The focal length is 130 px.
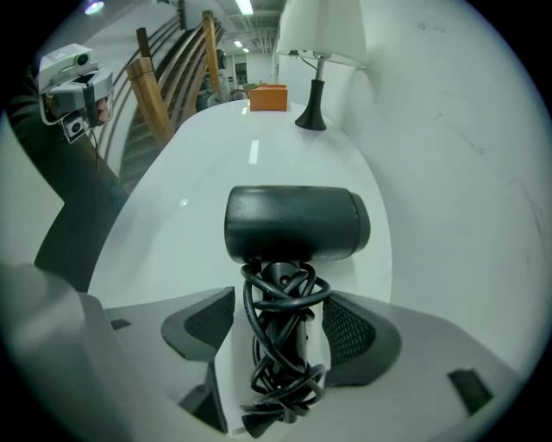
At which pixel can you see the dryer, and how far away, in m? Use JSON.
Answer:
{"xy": [297, 223], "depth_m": 0.104}

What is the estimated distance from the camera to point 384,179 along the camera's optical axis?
8.70 inches

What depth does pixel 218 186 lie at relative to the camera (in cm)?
20.8

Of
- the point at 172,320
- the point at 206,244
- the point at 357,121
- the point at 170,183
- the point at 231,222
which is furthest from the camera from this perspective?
the point at 357,121

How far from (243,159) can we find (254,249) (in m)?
0.213

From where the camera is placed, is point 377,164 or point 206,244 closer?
point 206,244

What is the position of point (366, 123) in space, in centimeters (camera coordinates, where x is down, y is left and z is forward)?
(-24.3, -22.4, 23.7)

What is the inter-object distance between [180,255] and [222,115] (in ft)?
1.802

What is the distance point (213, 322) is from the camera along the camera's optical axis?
68mm

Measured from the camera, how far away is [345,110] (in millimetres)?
304

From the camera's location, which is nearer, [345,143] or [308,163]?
[308,163]

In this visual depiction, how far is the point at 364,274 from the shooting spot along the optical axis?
14.0 centimetres

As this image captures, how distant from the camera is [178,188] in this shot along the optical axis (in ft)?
0.681

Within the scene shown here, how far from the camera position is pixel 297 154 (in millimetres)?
259

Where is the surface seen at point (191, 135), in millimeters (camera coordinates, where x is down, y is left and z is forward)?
(-272, 265, 324)

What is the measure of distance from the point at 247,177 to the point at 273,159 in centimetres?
7.2

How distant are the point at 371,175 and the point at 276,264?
0.285m

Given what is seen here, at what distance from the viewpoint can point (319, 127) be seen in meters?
0.329
